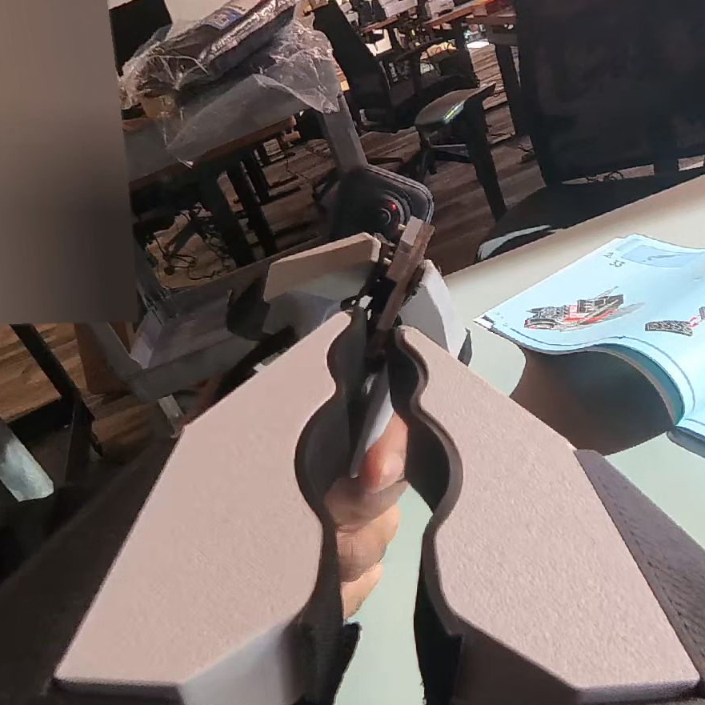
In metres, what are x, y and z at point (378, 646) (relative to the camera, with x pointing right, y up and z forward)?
(0.012, -0.117, 0.246)

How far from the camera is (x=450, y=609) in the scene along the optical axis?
7.0 centimetres

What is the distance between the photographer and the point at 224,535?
80 millimetres

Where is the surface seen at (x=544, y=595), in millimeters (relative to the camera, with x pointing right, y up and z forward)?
(23, -28, 71)

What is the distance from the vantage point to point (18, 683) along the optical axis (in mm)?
64

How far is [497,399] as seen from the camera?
0.348 ft

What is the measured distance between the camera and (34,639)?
0.223 feet

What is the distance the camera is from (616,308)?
36.9 cm

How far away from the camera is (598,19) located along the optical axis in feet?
4.042

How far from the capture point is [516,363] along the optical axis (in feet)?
1.224

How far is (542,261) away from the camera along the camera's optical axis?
0.469m
